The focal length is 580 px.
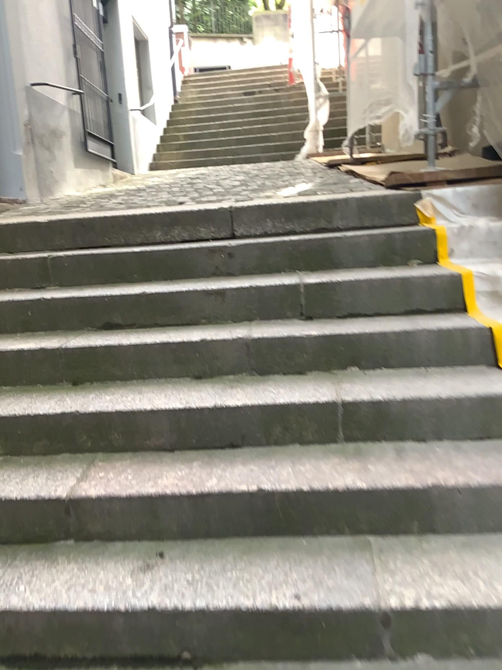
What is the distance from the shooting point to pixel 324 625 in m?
1.43

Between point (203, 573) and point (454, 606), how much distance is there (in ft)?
2.15

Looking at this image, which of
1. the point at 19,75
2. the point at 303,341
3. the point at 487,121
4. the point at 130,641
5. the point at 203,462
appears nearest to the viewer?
the point at 130,641

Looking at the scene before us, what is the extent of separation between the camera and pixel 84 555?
1.71 meters

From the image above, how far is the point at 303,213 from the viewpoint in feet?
9.68

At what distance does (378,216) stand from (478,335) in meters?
1.01

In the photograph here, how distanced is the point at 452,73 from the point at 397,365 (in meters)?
1.67

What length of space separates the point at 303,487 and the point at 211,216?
1719mm

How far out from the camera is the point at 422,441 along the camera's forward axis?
1.93m

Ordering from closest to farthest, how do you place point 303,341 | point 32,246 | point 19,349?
1. point 303,341
2. point 19,349
3. point 32,246

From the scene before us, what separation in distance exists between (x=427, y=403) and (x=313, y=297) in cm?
75

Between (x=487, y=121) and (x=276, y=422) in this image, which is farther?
(x=487, y=121)

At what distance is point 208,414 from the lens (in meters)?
2.00

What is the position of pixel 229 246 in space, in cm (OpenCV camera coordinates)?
(-11, -45, 293)

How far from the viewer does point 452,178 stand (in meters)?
3.13

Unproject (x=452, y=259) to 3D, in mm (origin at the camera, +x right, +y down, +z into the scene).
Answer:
(909, -340, 2598)

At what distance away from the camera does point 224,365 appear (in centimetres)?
226

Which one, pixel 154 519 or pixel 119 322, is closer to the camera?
pixel 154 519

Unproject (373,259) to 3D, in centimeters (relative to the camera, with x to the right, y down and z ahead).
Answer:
(58, -36, 272)

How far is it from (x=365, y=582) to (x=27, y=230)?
2471 mm

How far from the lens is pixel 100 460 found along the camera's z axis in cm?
197

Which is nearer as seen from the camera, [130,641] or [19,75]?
[130,641]

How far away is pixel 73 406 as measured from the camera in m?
2.08
